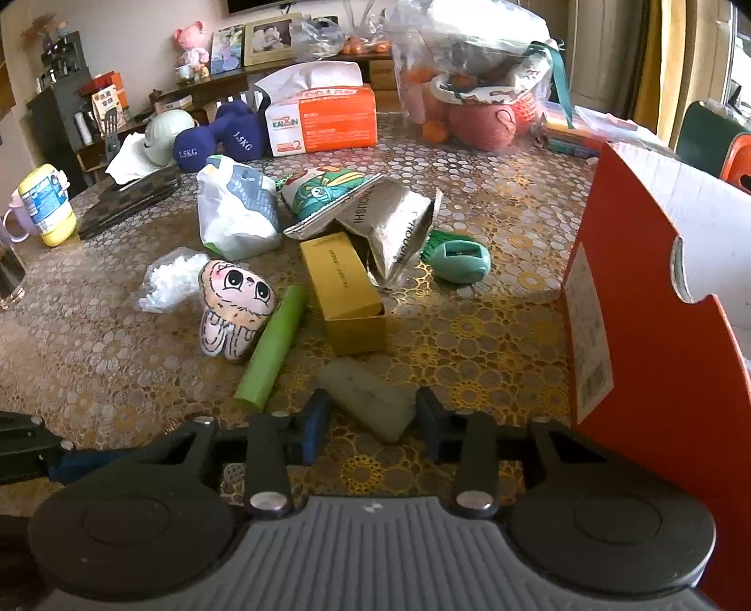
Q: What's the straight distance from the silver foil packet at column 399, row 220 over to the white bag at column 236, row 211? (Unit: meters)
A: 0.116 meters
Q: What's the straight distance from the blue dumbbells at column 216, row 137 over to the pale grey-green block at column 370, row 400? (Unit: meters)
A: 0.430 meters
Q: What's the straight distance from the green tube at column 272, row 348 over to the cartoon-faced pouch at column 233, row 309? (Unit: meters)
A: 0.032 meters
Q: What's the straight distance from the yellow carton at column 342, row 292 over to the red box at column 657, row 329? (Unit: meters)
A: 0.147 meters
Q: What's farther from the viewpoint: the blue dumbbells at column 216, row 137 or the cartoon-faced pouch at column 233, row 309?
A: the blue dumbbells
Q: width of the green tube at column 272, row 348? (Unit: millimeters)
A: 18 millimeters
